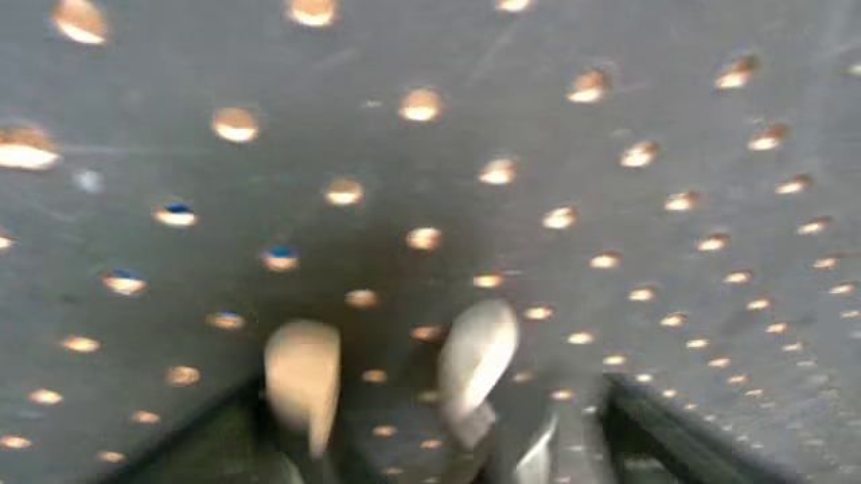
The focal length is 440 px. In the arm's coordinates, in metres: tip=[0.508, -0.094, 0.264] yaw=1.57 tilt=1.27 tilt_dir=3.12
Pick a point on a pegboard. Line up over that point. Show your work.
Pegboard: at (565, 148)
Where the gripper would land: (419, 459)
Gap right in the image ≈ 0.023 m
Gap up in the image ≈ 0.024 m
Image right, in the arm's axes = (cos(yaw), sin(yaw)) = (cos(1.57), sin(1.57)) = (0.001, 1.000)
Image up, in the arm's axes = (-sin(yaw), cos(yaw)) = (-1.000, 0.001)
Move = gap right × image right + gap up × image up = 0.023 × (0.001, 1.000) + 0.024 × (-1.000, 0.001) = (-0.024, 0.023) m
New position = tip + move = (0.508, -0.094) + (-0.024, 0.023) = (0.484, -0.071) m
Distance to move = √((-0.024)² + 0.023²) = 0.033 m
Lined up before the move (within 0.02 m)? 0.033 ≥ 0.02, so no
